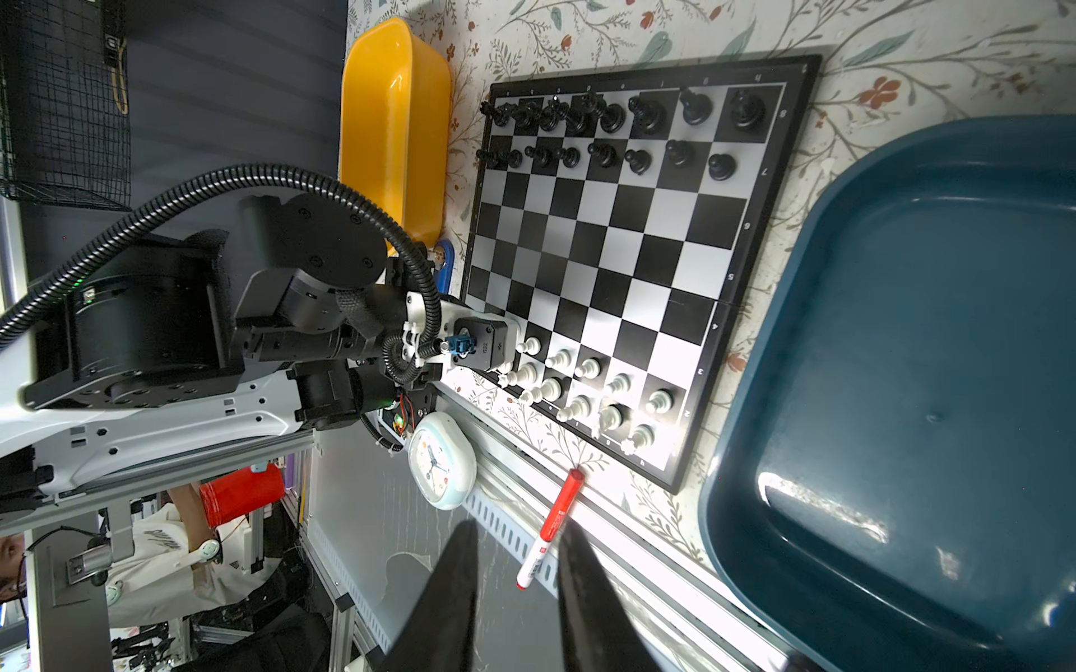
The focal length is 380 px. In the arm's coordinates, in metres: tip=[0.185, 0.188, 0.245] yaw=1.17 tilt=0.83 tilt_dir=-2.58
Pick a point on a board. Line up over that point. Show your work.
Board: at (611, 255)
Spot straight below the gripper: (734, 391)
Gap right in the image ≈ -0.088 m
Gap up in the image ≈ 0.098 m
Image right, in the arm's axes = (cos(yaw), sin(yaw)) = (cos(1.17), sin(1.17)) = (0.390, 0.921)
Image up, in the arm's axes = (-sin(yaw), cos(yaw)) = (-0.921, 0.390)
Move = gap right × image right + gap up × image up = -0.088 × (0.390, 0.921) + 0.098 × (-0.921, 0.390) = (-0.125, -0.043) m
Target = tip + move = (0.185, 0.188) + (-0.125, -0.043) = (0.060, 0.145) m
Length of the move = √((-0.125)² + (-0.043)²) = 0.132 m
Lined up already (within 0.02 m)? 0.132 ≥ 0.02, so no
